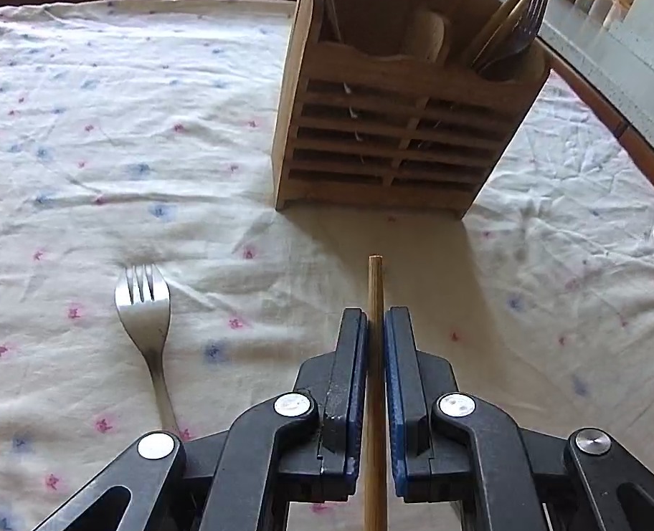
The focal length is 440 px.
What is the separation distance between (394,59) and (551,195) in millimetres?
235

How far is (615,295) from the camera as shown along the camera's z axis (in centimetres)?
30.1

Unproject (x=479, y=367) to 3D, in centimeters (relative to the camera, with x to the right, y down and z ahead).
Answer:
(8.6, 6.1, 24.1)

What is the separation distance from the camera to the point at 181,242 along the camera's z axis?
247 mm

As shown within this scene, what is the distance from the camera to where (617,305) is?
29.4 centimetres

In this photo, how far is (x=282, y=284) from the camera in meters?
0.247

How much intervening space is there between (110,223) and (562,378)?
29.2cm

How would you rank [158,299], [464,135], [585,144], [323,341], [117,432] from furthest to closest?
[585,144] → [464,135] → [323,341] → [158,299] → [117,432]

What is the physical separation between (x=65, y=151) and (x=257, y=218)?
0.150 m

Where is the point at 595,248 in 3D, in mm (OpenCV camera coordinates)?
(230, -9, 331)

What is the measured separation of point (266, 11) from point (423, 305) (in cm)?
38.8

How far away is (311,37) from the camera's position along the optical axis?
190 millimetres

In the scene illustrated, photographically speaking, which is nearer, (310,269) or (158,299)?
(158,299)

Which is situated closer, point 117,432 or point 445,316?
point 117,432

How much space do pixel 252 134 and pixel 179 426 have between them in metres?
0.220

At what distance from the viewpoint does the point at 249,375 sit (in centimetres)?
21.0

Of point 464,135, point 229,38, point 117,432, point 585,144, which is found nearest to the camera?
point 117,432

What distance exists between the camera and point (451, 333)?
0.251 metres

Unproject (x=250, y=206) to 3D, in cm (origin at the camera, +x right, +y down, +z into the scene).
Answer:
(-4.9, -3.6, 27.7)

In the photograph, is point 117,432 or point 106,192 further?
point 106,192

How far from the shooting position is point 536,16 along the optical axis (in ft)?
0.718

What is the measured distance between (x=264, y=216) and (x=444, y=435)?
0.721ft

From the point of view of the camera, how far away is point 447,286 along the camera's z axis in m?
0.272
